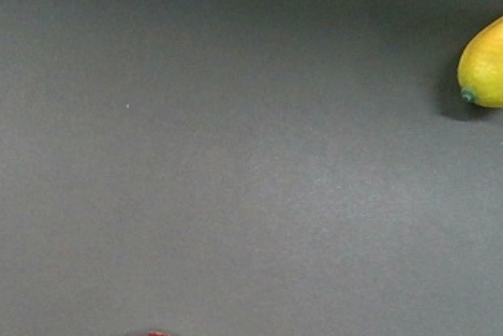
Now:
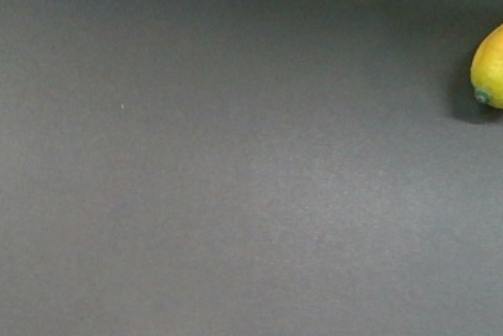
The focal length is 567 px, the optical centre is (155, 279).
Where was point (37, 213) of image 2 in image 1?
[47, 208]
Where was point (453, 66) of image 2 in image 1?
[441, 67]
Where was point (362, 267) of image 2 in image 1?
[356, 258]
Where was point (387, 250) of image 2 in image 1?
[379, 241]
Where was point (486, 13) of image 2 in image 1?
[472, 16]
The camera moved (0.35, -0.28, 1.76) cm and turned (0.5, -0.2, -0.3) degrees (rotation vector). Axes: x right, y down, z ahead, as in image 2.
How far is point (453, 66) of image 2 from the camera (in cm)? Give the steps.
Match in image 1: (441, 67)
Lens distortion: small
Corrected for the turn = (441, 67) rotated by (-0.5, 0.2, 0.3) degrees = (444, 74)
Shift in x = 444 - 453 = -9 px, too small to triangulate
Estimated depth ≈ 31.9 cm
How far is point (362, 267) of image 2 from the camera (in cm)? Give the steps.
Match in image 1: (356, 258)
Lens distortion: small
Corrected for the turn = (356, 258) rotated by (-0.5, 0.2, 0.3) degrees = (358, 264)
Shift in x = 358 - 362 = -4 px, too small to triangulate
Estimated depth ≈ 31.6 cm
